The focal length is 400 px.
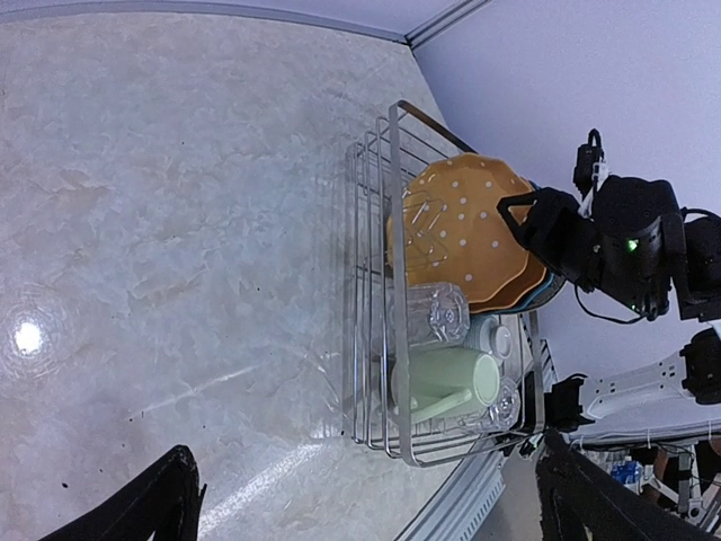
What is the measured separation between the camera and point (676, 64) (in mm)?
477

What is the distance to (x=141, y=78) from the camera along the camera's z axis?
1.098 ft

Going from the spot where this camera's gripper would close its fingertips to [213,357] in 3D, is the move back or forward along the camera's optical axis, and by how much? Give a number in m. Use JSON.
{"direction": "forward", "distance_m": 0.240}

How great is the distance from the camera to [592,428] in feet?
2.577

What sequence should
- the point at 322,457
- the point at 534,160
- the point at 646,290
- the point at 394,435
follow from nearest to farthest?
the point at 646,290 < the point at 322,457 < the point at 394,435 < the point at 534,160

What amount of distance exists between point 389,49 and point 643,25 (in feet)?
1.609

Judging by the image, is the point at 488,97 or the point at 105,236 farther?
the point at 488,97

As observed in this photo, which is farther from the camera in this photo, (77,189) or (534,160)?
(534,160)

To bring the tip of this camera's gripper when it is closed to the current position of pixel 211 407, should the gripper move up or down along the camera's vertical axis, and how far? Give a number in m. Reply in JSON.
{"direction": "down", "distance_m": 0.069}

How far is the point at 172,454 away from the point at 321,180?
420 millimetres

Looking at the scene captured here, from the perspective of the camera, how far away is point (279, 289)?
40.1 centimetres

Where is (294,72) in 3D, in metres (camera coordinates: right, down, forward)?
(-0.091, -0.268, 0.488)

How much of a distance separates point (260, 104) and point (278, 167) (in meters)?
0.086

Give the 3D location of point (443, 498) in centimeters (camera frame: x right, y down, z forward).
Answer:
(11.4, 31.8, 48.9)

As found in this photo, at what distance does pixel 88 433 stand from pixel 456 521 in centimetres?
49.8

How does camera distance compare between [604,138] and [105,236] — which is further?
[604,138]

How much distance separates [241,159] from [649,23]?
72.3 cm

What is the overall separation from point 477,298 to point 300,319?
0.203m

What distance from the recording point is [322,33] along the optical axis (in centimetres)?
55.0

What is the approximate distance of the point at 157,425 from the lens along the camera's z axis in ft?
0.930

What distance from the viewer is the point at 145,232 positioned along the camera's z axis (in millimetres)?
316

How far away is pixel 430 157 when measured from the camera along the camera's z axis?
665 millimetres

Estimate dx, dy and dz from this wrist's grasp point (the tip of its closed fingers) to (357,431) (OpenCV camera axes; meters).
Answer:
(-0.006, 0.129, 0.330)

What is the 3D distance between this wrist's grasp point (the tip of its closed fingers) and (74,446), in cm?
27.5

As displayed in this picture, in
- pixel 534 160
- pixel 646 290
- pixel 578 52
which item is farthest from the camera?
pixel 534 160

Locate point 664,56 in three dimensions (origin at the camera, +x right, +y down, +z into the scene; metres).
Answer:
(0.534, -0.379, 0.487)

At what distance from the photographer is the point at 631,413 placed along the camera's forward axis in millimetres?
711
